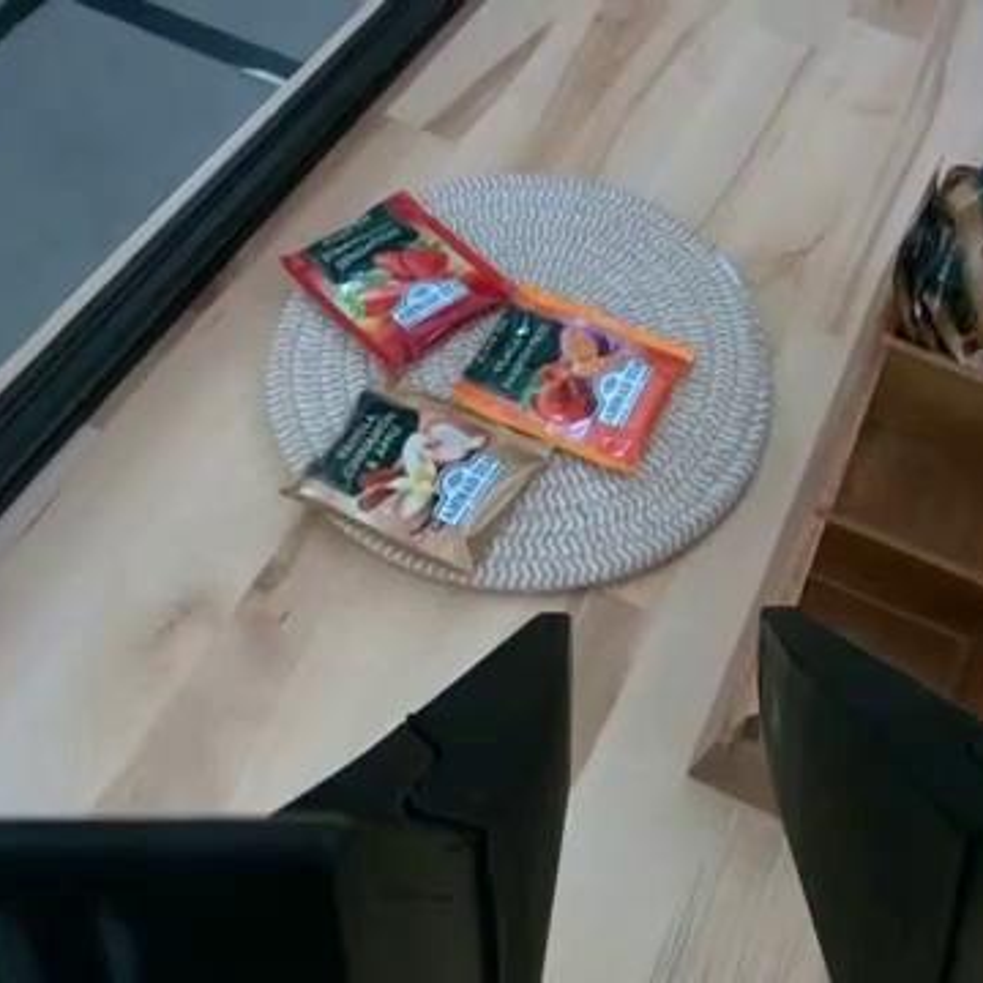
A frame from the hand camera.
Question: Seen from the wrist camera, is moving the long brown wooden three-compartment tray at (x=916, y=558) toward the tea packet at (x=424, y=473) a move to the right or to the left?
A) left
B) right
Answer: A

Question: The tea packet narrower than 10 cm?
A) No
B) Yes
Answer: B

